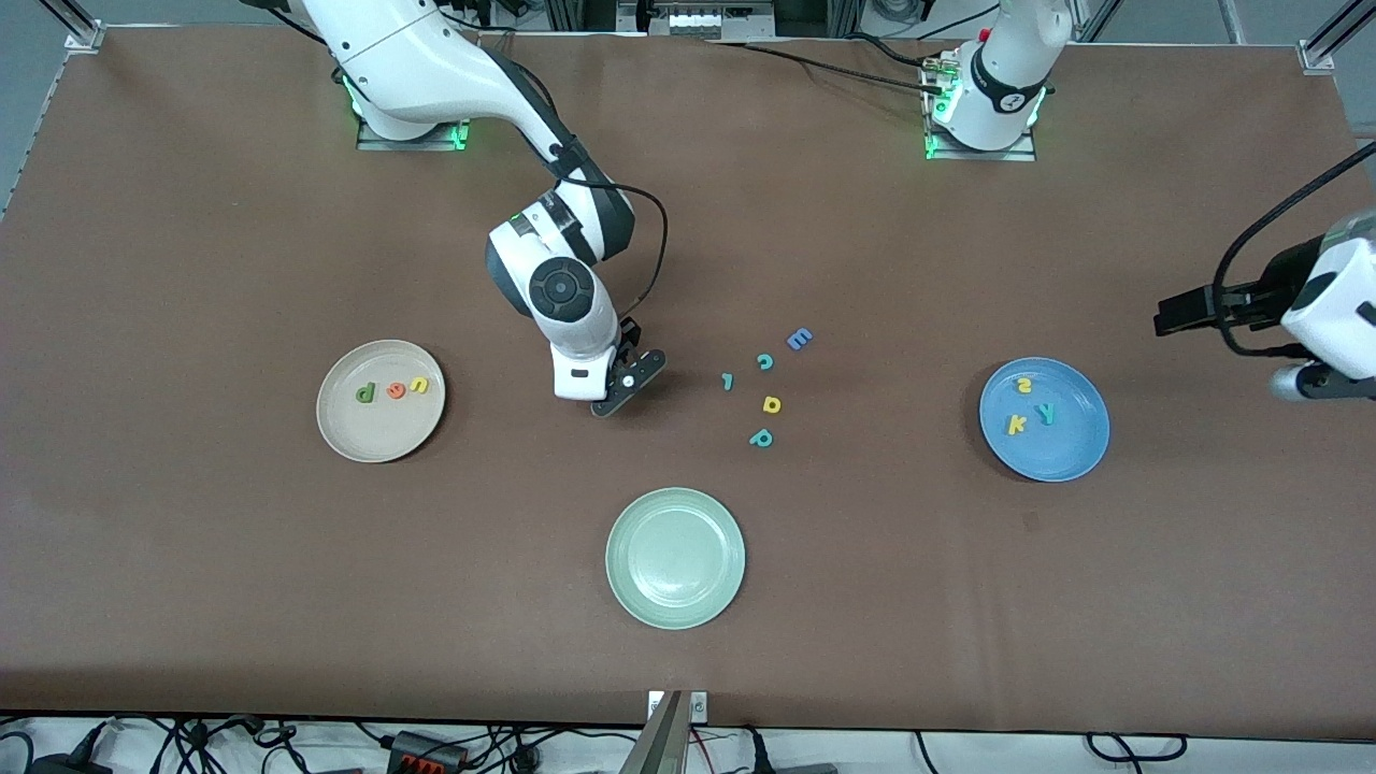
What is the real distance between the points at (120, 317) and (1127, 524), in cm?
162.8
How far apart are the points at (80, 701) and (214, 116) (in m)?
0.98
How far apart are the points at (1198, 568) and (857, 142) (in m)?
0.87
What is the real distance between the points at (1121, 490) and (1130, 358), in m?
0.22
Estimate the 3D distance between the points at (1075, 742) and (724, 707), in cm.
48.1
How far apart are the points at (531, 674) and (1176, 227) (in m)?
1.28
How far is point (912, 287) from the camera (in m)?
1.18
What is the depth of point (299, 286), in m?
1.18
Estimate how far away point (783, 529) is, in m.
1.04
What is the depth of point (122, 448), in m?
1.08
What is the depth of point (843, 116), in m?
1.28
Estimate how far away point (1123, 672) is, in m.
0.98
